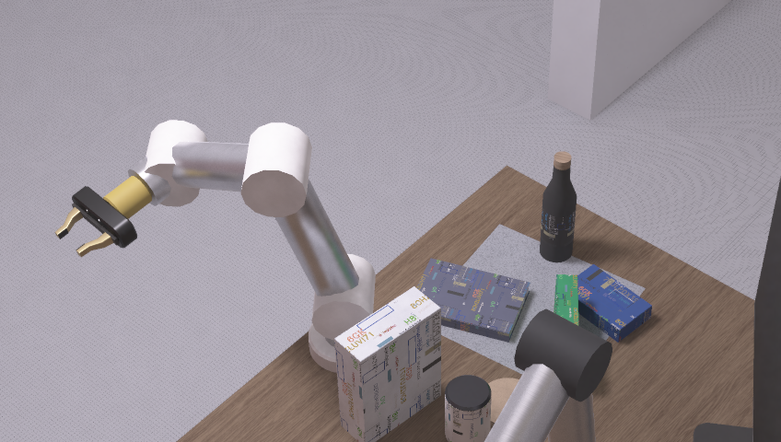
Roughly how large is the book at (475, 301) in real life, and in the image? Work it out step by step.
True span ≈ 18.9 cm
Endpoints: (417, 287), (520, 312)
Apparent span = sqrt((520 - 417)^2 + (312 - 287)^2) = 106 px
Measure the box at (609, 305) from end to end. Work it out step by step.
True span ≈ 13.2 cm
Endpoints: (578, 283), (638, 326)
Apparent span = sqrt((638 - 578)^2 + (326 - 283)^2) = 74 px
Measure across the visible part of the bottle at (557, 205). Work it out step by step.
True span ≈ 5.8 cm
Endpoints: (543, 205), (576, 207)
Apparent span = sqrt((576 - 543)^2 + (207 - 205)^2) = 33 px
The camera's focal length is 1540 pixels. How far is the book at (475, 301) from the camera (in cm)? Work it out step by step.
Distance from the camera = focal length * true span / apparent span = 1540 * 18.9 / 106 = 274.6 cm
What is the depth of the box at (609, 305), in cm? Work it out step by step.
Distance from the camera = focal length * true span / apparent span = 1540 * 13.2 / 74 = 274.7 cm
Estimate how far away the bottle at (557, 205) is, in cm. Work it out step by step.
Distance from the camera = focal length * true span / apparent span = 1540 * 5.8 / 33 = 270.7 cm
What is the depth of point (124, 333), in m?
3.573
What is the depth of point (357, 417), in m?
2.463
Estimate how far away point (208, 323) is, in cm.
358.9
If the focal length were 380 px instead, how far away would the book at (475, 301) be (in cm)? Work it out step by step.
Distance from the camera = focal length * true span / apparent span = 380 * 18.9 / 106 = 67.8 cm
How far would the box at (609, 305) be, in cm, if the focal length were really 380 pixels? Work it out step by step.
Distance from the camera = focal length * true span / apparent span = 380 * 13.2 / 74 = 67.8 cm
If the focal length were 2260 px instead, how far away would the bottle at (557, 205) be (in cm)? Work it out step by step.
Distance from the camera = focal length * true span / apparent span = 2260 * 5.8 / 33 = 397.2 cm
